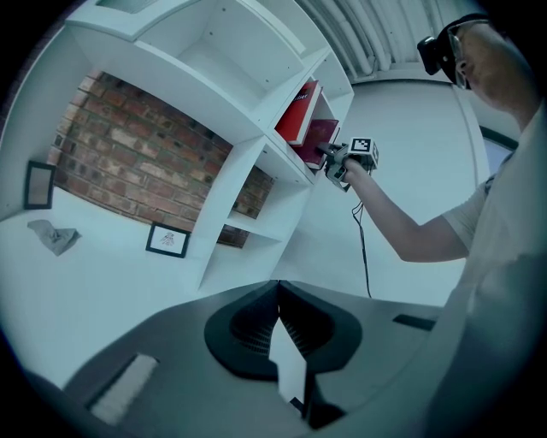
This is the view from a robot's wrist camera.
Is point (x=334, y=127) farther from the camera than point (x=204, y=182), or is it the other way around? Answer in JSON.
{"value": "point (x=204, y=182)"}

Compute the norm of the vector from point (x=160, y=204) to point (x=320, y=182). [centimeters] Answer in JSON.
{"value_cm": 95.0}

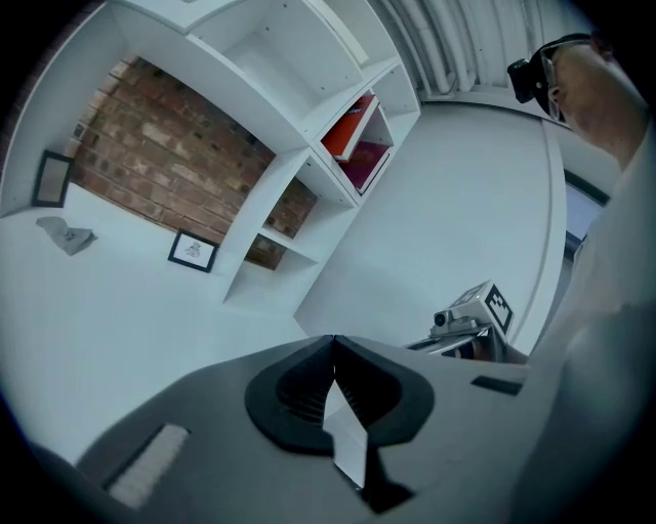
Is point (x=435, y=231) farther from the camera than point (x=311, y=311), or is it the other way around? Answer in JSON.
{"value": "point (x=311, y=311)"}

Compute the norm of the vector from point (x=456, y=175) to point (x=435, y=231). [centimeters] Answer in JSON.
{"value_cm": 40.6}

